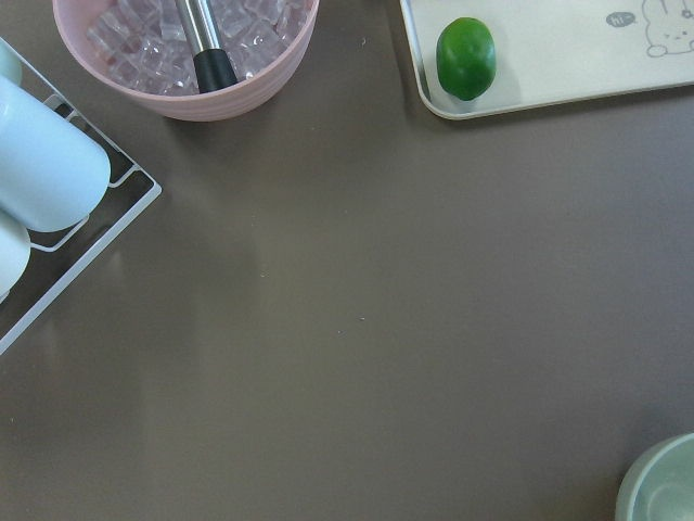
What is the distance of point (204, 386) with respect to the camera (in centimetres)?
39.9

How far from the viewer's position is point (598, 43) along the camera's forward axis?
18.23 inches

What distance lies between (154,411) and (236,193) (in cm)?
18.9

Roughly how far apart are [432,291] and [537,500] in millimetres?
176

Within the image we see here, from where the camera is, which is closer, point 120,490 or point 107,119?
point 120,490

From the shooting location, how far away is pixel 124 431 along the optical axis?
1.285ft

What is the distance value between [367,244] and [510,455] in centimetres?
19.9

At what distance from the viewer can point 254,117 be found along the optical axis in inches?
17.66

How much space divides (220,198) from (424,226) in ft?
0.576

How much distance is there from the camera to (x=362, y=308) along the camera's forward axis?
412 mm

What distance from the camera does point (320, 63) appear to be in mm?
459

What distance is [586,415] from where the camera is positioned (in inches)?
15.50

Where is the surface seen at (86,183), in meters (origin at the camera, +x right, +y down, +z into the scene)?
(-0.168, -0.051, 0.325)

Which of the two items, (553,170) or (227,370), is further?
(553,170)

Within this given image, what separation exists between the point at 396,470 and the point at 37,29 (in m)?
0.504

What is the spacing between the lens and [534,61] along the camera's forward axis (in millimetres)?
459

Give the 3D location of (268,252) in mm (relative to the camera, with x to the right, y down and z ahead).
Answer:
(-66, -9, 422)

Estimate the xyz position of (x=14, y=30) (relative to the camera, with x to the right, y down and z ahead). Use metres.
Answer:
(-0.310, -0.217, 0.467)

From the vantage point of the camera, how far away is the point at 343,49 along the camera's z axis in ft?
1.517

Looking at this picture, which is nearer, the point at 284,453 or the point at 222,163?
the point at 284,453

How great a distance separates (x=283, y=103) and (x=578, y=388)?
1.129 feet
